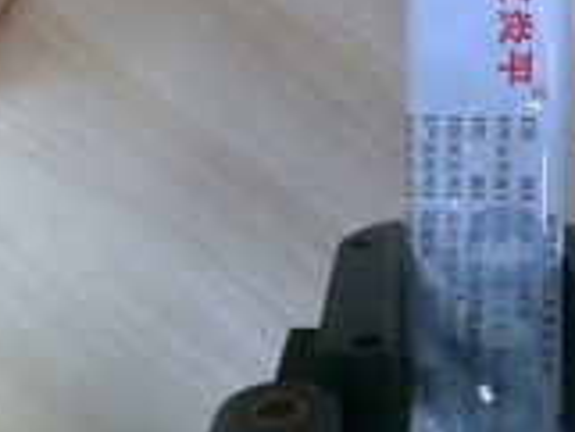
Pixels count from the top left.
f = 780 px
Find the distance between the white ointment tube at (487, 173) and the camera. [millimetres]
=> Approximately 91 mm.
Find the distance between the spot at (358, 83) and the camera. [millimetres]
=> Approximately 148 mm.
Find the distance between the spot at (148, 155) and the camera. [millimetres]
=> Approximately 162 mm.
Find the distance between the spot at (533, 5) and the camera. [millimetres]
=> Approximately 88 mm.
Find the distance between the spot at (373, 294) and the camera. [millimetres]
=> Approximately 86 mm.
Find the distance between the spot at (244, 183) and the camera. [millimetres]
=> Approximately 159 mm.
